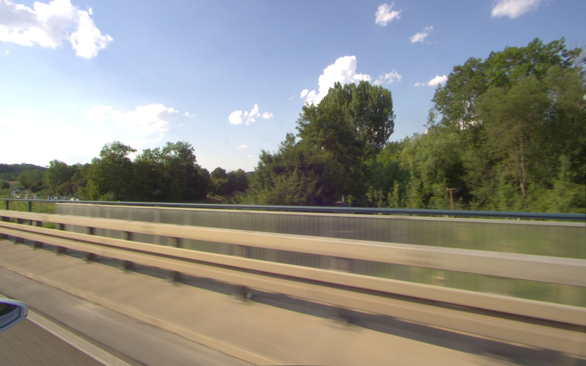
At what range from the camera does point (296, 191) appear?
23392mm

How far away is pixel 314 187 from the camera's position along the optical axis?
2552 cm

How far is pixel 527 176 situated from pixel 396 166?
53.5ft

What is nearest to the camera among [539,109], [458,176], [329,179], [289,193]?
[289,193]

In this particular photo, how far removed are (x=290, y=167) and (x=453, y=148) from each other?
25354mm

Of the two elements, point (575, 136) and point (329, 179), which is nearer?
point (329, 179)

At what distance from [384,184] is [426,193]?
5692mm

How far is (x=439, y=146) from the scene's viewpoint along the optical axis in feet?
126

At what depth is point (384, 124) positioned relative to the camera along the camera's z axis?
7995 cm

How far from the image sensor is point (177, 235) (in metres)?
4.40

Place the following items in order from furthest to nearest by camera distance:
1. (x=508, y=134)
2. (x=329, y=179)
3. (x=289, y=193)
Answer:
(x=508, y=134)
(x=329, y=179)
(x=289, y=193)

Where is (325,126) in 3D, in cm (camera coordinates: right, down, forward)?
(429, -803, 4048)

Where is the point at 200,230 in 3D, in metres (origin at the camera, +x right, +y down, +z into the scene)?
(-1.26, 0.55, 4.04)

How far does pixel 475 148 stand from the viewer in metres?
43.4

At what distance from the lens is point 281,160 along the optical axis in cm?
2673

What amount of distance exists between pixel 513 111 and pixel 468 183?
9.27 m

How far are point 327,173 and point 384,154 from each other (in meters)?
25.7

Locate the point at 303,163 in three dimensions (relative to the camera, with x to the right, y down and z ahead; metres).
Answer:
(0.89, -2.18, 26.49)

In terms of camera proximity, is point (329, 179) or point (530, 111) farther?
point (530, 111)

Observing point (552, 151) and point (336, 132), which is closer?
point (552, 151)

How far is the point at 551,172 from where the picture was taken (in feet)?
104

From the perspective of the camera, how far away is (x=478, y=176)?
40648 millimetres

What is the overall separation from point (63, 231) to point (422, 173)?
1639 inches
